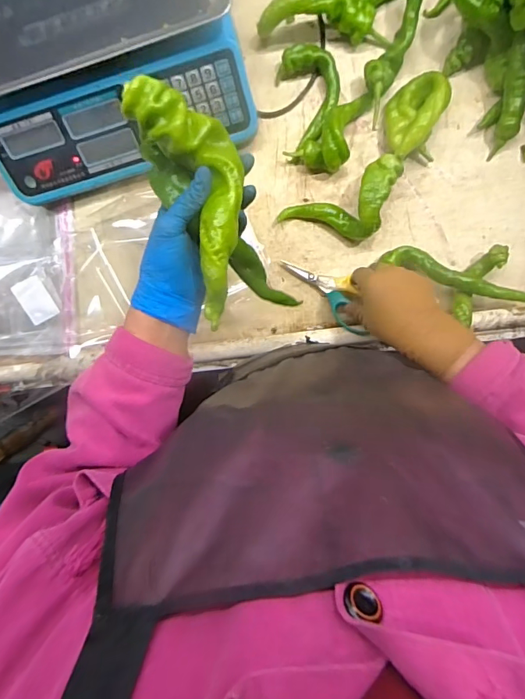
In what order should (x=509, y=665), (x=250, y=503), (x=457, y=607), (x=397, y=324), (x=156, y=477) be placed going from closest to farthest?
(x=509, y=665)
(x=457, y=607)
(x=250, y=503)
(x=156, y=477)
(x=397, y=324)

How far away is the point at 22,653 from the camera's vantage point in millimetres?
218

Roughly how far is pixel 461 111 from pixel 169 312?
467mm

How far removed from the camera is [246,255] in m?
0.429

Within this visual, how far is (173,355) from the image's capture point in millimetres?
412

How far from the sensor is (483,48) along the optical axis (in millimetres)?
544

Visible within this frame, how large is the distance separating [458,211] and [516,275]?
0.370 ft

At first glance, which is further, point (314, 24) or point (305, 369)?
point (314, 24)

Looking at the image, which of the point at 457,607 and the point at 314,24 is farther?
the point at 314,24

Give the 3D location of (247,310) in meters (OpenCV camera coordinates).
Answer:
(-0.021, -0.053, 0.603)

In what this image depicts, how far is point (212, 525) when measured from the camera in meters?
0.251

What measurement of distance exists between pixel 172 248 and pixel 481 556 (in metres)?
0.310

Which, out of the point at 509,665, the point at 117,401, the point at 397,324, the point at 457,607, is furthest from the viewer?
the point at 397,324

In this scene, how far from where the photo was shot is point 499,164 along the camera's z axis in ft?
1.873

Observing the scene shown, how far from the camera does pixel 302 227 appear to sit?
593 millimetres

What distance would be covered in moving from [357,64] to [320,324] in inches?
13.45

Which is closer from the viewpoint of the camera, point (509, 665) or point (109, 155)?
point (509, 665)

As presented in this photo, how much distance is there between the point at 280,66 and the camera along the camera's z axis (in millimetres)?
570

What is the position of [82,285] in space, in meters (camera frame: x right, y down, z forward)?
(-0.255, -0.090, 0.625)

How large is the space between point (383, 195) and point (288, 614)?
0.457 meters

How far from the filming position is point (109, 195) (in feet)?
2.030

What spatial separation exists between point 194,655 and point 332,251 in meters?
0.491

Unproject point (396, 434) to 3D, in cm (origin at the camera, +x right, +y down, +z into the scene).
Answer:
(8.9, 5.6, 29.2)
